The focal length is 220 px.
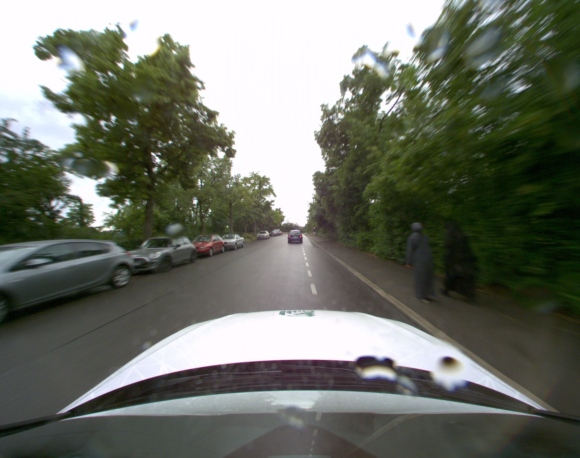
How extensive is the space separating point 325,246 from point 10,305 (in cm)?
1656

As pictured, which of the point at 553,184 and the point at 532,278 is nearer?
the point at 553,184

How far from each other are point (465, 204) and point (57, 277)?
978 centimetres

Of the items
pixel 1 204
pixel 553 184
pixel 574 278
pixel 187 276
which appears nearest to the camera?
pixel 574 278

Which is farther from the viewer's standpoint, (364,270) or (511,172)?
(364,270)

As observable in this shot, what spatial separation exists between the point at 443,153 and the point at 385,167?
2.79m

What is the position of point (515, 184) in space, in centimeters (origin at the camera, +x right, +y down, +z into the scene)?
(359, -69, 351)

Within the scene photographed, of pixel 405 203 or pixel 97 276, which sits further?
pixel 405 203

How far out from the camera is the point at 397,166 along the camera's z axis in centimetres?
531

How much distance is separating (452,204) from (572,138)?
2617 millimetres

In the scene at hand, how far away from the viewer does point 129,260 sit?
664cm

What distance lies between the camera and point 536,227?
3.58m

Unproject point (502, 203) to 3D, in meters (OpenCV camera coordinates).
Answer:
(3.77, -0.44, 3.92)

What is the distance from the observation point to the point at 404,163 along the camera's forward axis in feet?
18.1

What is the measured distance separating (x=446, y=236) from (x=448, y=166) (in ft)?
6.01

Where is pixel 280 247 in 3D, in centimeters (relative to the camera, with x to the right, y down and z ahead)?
(-120, 171, 1855)

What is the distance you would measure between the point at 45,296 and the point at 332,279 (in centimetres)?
681

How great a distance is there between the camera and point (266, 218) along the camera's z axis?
168 feet

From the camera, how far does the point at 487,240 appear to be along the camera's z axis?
15.4 feet

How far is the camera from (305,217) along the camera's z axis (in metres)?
63.9

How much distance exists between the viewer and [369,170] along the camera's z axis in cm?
775

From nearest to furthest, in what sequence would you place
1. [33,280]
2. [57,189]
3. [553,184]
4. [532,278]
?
1. [553,184]
2. [532,278]
3. [33,280]
4. [57,189]

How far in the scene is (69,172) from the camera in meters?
11.8
